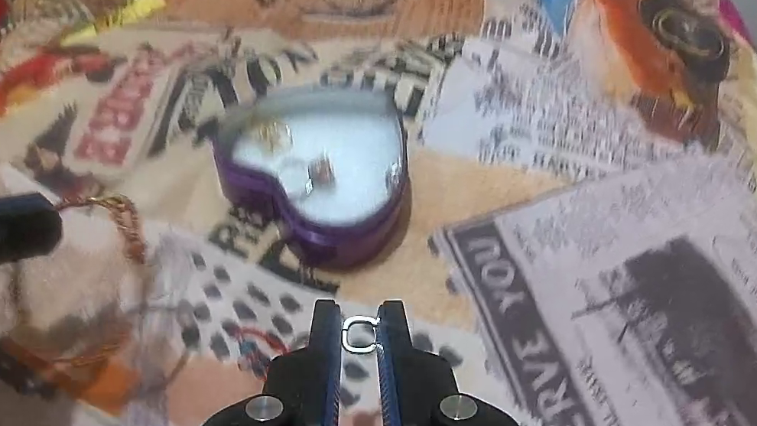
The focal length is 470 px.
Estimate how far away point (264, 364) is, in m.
0.18
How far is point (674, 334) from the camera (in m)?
0.18
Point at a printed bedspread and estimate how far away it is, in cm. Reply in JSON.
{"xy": [596, 248], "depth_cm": 21.8}
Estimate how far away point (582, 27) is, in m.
0.49
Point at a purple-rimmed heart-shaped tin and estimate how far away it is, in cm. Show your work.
Pixel: (324, 131)
Opposite edges: (220, 184), (406, 172)
Size in the image = sqrt((406 - 220)^2 + (184 - 172)^2) = 186 px
Real size: about 9.4 cm
Depth = focal length * real size / size in the image = 470 * 9.4 / 186 = 23.8 cm
